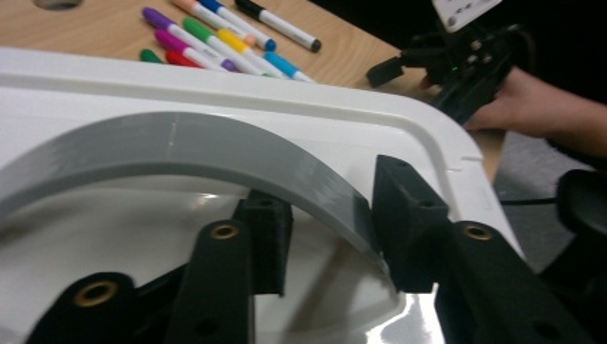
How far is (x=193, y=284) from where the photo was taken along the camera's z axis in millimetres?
56

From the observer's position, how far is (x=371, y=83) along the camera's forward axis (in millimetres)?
370

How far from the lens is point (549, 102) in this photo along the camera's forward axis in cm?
30.4

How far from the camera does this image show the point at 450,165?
0.14 meters

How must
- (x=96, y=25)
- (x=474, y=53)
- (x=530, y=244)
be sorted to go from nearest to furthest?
(x=474, y=53) < (x=96, y=25) < (x=530, y=244)

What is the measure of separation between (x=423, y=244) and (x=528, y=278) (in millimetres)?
23

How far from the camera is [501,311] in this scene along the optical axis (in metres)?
0.05

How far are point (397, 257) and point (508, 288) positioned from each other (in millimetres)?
29

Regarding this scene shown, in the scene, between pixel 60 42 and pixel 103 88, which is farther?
pixel 60 42

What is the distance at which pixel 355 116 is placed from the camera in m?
0.16

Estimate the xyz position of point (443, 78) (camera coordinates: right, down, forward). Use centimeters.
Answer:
(15.0, -10.1, 33.3)

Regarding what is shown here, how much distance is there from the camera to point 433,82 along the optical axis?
13.64 inches

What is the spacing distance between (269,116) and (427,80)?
0.856 feet

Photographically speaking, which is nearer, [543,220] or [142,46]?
[142,46]

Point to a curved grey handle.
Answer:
(215,146)

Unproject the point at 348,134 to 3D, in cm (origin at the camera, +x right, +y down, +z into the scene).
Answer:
(2.3, -2.0, 16.2)

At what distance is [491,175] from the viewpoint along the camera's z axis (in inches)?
12.77

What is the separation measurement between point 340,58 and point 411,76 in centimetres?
9.6
